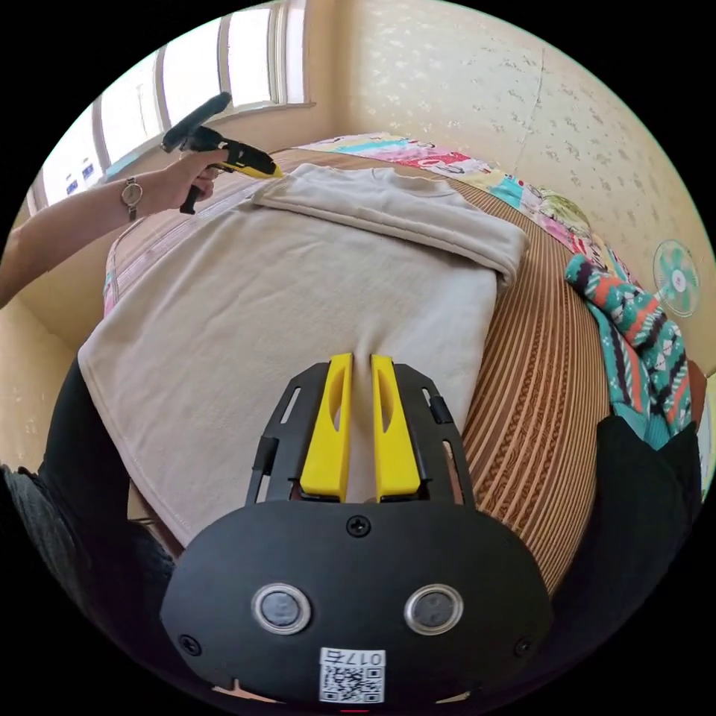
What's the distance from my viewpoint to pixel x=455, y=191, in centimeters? About 36.7 centimeters from the camera.
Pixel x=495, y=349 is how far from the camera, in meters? Estimated at 0.225 meters.
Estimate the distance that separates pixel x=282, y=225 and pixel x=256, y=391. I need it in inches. approx 11.2 inches
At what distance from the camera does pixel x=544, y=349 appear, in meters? 0.228 meters from the camera.
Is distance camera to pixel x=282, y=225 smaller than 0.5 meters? yes
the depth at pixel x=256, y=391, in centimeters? Its depth is about 17.4 centimeters.
